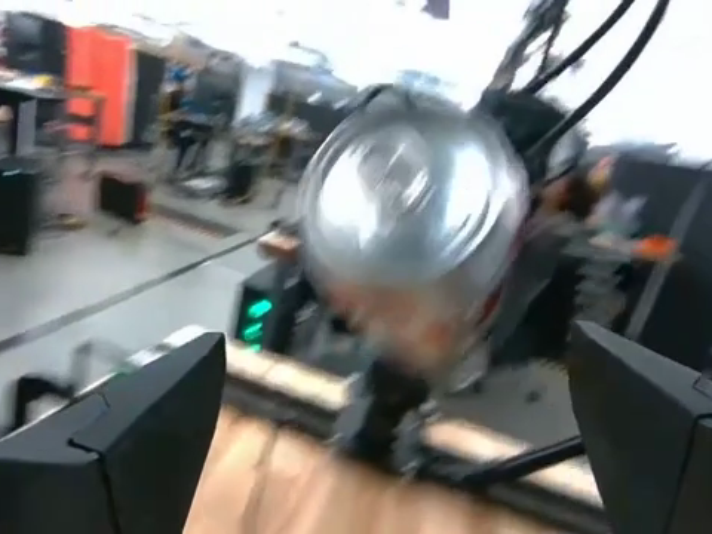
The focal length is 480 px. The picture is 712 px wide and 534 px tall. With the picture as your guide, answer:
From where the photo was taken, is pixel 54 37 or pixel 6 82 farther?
pixel 54 37

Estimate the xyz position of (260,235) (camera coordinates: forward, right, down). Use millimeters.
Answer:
(4692, -949, -315)

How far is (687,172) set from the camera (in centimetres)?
350.7

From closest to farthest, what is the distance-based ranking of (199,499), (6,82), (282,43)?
(199,499) → (6,82) → (282,43)

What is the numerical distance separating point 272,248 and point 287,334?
66.9 centimetres

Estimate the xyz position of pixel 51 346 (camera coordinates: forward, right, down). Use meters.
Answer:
(2.180, -1.452, 0.377)

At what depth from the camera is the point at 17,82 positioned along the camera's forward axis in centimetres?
346.4

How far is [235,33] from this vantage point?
4.968 m

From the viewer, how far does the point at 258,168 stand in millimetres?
5273

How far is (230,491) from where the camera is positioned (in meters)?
0.551

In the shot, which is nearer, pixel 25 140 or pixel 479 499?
pixel 479 499

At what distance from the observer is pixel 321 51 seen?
5.011m

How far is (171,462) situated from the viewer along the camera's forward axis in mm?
76

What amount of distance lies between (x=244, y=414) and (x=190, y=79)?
517.3 centimetres

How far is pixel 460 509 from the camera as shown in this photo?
2.085 feet

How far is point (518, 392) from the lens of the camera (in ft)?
9.311

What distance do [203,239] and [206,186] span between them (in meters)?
1.107

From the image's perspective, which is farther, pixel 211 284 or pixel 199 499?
pixel 211 284

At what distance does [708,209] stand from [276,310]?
3049 mm

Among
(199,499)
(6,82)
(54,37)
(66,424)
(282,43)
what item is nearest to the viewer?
(66,424)

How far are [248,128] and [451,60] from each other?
224.2 centimetres

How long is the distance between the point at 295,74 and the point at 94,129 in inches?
88.25

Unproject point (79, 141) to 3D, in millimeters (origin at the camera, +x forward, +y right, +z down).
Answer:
(4928, -2956, -1341)
